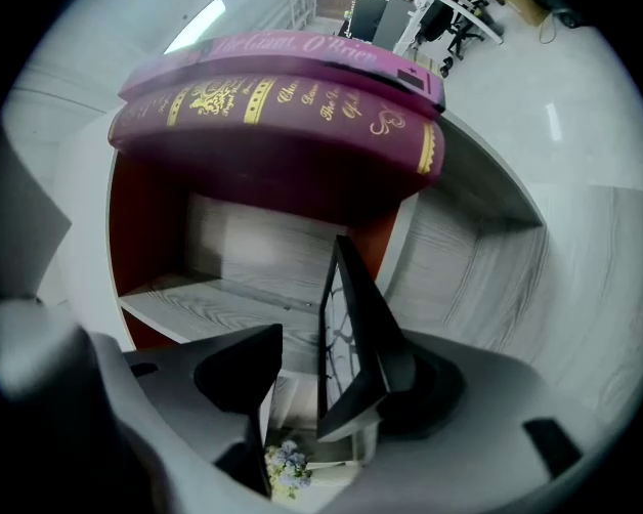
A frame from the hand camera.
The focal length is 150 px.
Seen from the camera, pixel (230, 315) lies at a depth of 17 centimetres.
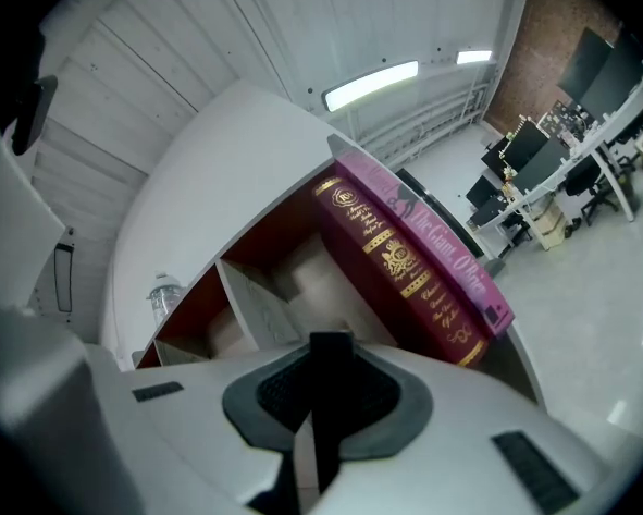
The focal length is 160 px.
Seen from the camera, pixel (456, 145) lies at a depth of 263 centimetres.
